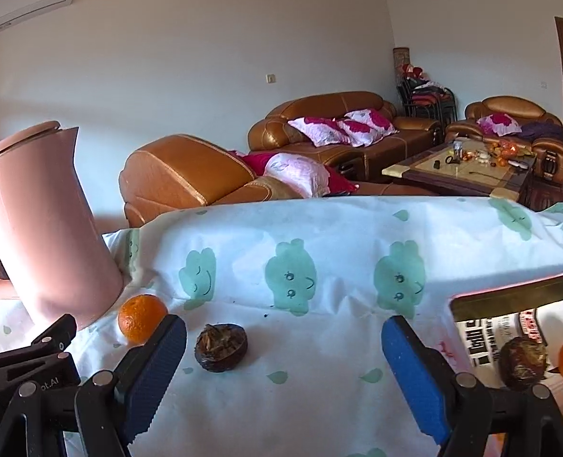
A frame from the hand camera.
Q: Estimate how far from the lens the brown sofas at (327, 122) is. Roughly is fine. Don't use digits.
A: Two hundred thirty-five centimetres
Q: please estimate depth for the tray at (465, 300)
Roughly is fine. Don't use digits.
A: Fifteen centimetres
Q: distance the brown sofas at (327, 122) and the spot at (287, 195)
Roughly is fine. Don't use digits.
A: One hundred fifty-two centimetres
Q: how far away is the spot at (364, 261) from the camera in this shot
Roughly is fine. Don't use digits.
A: Twenty-three centimetres
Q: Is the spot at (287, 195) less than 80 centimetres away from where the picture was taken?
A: Nope
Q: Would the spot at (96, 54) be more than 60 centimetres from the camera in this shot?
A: Yep
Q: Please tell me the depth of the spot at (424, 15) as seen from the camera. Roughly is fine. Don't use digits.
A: Three hundred seven centimetres
